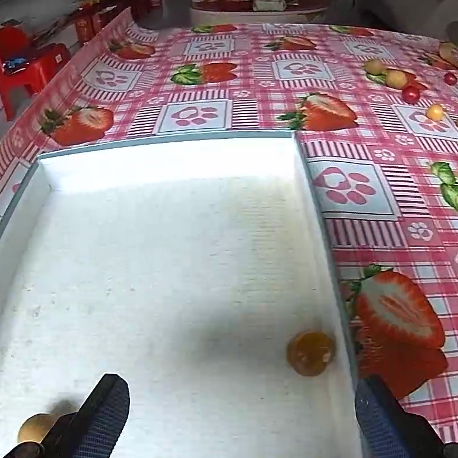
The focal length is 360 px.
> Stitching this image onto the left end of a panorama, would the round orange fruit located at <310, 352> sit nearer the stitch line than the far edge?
yes
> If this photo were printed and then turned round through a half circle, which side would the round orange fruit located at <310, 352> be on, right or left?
left
